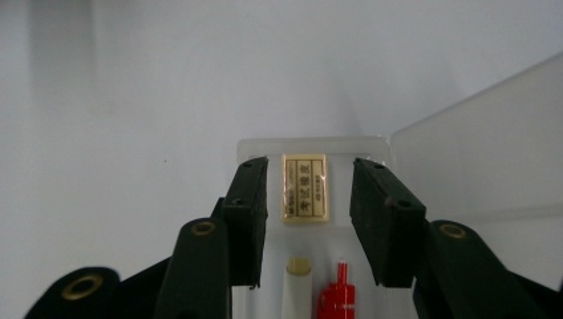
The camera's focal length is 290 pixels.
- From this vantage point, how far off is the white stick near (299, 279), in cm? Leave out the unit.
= 12.5
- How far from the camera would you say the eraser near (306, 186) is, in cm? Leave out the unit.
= 13.5
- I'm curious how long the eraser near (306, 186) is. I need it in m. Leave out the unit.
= 0.031
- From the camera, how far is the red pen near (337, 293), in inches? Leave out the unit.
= 4.9
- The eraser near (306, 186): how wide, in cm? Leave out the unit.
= 1.9
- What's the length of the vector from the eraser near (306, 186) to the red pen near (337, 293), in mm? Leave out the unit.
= 48
